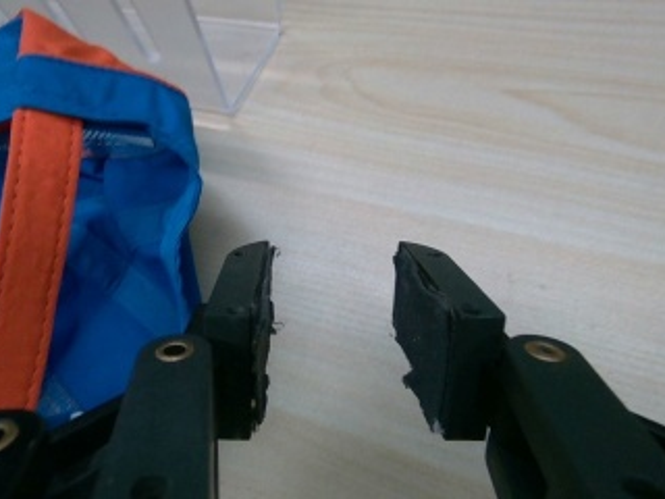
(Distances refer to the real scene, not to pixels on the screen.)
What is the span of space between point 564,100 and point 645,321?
0.094 m

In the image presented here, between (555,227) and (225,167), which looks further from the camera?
(225,167)

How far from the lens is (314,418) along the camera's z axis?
13.7 cm

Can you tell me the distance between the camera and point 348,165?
0.183m

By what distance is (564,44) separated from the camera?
0.205 m

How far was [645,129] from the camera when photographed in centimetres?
17.9

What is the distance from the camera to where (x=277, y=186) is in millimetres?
182

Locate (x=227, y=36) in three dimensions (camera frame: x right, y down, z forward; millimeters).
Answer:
(-54, -110, 228)

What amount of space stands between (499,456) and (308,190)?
0.413 feet

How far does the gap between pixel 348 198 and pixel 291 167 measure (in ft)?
0.094

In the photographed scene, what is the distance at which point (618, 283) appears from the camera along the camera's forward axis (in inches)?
5.93

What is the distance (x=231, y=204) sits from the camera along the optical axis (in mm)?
179

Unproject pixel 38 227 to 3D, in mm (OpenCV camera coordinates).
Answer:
(-64, -5, 93)

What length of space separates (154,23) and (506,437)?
0.175 m

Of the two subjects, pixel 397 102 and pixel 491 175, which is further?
pixel 397 102

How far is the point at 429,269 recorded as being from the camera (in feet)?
0.295

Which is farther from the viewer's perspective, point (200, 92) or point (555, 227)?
point (200, 92)

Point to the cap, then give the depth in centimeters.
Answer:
[11,258], 8.9 centimeters
